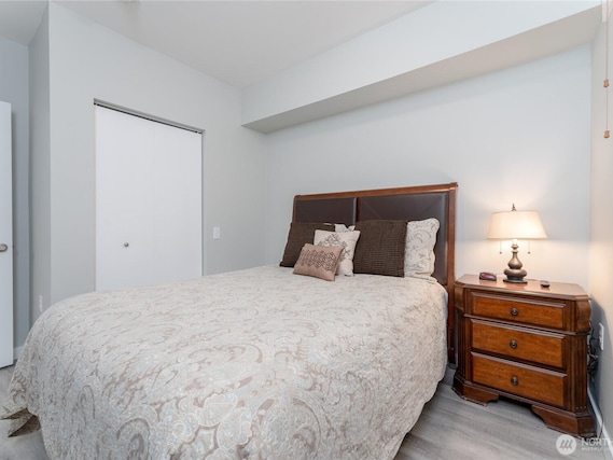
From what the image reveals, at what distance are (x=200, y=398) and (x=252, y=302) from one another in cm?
80

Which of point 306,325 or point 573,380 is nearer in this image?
point 306,325

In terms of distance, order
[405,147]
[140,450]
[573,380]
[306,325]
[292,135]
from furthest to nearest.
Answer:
1. [292,135]
2. [405,147]
3. [573,380]
4. [306,325]
5. [140,450]

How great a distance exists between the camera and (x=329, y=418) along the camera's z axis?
89 cm

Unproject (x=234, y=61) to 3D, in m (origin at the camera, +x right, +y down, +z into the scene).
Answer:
(-0.70, -1.63, 2.92)

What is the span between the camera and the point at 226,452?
633 millimetres

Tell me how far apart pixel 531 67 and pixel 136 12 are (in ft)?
9.62

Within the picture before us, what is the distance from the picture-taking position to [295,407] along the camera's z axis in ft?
2.59

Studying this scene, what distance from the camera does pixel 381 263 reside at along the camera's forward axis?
2.25m

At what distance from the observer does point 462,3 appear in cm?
202

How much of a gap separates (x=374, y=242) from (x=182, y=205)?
6.35 feet

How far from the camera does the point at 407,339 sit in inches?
57.8

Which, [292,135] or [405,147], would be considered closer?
[405,147]

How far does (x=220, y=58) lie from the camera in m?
2.86

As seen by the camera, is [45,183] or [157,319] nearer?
[157,319]

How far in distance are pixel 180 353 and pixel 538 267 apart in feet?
7.75

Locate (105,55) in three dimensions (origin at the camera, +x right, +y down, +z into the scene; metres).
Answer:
(-1.61, -1.39, 2.42)

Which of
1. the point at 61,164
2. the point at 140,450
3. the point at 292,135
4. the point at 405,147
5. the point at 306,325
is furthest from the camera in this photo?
the point at 292,135

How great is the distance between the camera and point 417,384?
60.0 inches

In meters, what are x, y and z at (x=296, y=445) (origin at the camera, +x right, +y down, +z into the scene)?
(-0.02, 0.54, 0.76)

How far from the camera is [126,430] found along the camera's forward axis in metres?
0.75

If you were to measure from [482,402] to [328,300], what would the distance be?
127 centimetres

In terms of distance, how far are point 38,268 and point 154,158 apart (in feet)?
4.22
